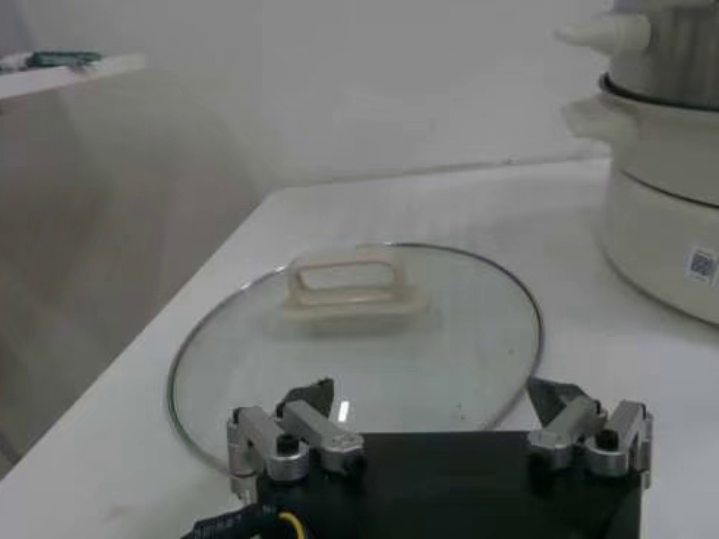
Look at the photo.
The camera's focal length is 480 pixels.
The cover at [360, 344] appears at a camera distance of 37 cm.
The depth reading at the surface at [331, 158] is 72 cm.
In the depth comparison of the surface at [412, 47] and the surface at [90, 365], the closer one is the surface at [412, 47].
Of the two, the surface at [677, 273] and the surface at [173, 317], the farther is the surface at [173, 317].
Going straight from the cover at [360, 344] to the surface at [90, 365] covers 86 cm.
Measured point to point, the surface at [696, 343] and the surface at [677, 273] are 5 cm apart.
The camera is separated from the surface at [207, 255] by 84 cm.
